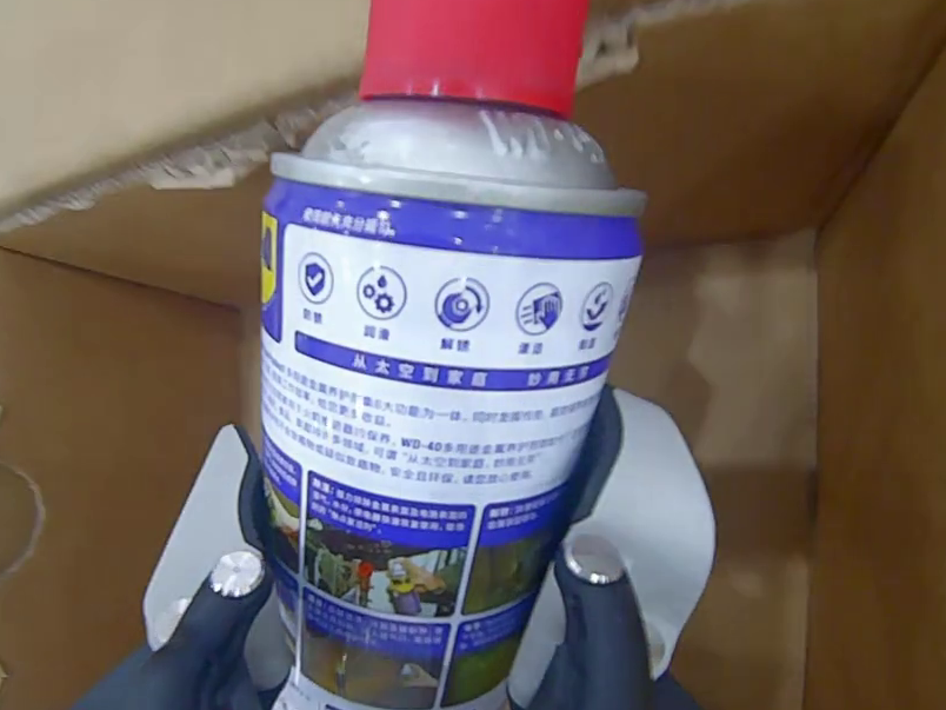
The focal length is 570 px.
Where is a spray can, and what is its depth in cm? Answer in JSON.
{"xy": [450, 247], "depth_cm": 6.9}
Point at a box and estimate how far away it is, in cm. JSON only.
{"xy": [841, 40], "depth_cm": 10.4}
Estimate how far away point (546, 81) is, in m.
0.076
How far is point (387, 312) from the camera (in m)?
0.074
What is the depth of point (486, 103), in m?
0.075
